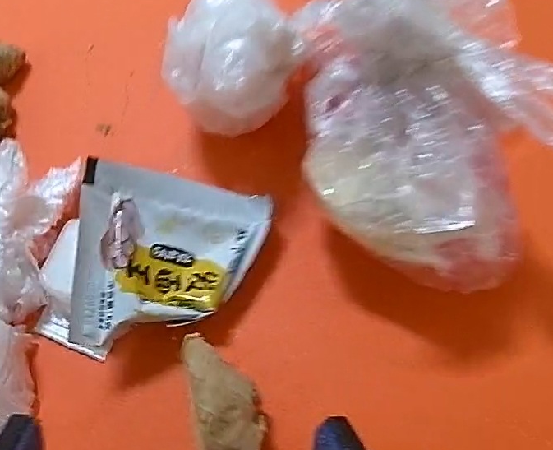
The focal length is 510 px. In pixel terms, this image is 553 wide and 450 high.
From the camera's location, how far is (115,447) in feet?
0.445

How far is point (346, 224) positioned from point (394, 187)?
0.017m

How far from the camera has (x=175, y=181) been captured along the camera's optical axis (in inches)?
6.22

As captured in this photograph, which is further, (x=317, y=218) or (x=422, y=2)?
(x=317, y=218)

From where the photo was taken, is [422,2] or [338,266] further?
[338,266]

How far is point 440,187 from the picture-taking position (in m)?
0.128

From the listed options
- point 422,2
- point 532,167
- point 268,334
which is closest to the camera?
point 422,2

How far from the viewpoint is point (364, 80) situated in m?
0.136

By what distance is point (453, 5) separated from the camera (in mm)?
164

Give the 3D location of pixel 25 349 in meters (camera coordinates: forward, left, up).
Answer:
(0.147, 0.081, -0.040)

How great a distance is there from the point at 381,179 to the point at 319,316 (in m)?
0.048

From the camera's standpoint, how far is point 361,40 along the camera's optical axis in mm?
131

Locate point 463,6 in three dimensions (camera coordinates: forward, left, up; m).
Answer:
(0.164, -0.070, 0.080)

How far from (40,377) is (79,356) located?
1.5 cm

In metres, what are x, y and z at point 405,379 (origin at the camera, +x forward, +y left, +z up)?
(0.143, -0.040, -0.044)

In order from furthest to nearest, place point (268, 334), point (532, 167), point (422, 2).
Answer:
point (532, 167), point (268, 334), point (422, 2)

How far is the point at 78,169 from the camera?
0.176 metres

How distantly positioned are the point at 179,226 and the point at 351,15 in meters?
0.081

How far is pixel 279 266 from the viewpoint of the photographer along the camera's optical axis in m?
0.163

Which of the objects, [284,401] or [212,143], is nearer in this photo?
[284,401]

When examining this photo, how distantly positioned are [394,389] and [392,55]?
0.306 ft

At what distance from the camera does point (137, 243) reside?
149 millimetres

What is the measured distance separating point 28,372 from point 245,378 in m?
0.073
